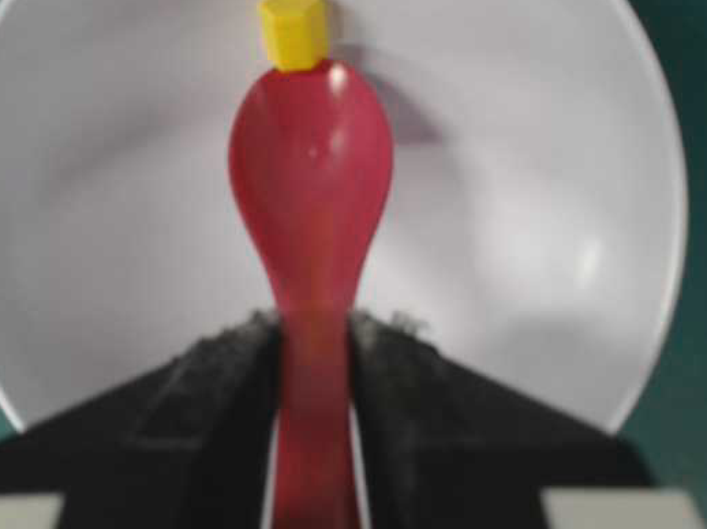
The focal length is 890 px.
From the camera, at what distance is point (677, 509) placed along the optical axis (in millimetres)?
77

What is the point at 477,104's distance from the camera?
0.21m

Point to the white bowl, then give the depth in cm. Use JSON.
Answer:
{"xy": [539, 224], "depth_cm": 21.1}

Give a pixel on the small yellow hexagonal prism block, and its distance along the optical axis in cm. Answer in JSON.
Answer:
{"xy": [294, 29], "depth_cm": 19.0}

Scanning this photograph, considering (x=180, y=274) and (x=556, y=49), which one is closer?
(x=556, y=49)

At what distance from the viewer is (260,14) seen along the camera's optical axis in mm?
211

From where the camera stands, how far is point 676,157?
0.550 ft

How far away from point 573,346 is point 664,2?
0.10m

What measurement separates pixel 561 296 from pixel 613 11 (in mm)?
67

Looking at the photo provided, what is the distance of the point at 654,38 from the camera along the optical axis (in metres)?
0.23

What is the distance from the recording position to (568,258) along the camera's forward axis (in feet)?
0.67

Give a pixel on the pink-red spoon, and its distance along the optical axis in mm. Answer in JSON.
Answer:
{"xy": [310, 210], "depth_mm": 176}

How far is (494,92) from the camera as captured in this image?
209 mm

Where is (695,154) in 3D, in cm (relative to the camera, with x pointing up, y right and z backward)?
(2.8, 8.8, -23.1)

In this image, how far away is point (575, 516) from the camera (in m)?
0.08

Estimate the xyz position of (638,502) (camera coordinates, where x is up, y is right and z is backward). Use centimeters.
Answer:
(-2.1, 2.5, -7.8)

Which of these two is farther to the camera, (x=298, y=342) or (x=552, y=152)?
(x=552, y=152)

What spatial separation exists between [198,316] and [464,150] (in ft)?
0.26

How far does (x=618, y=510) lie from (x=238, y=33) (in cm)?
16.5
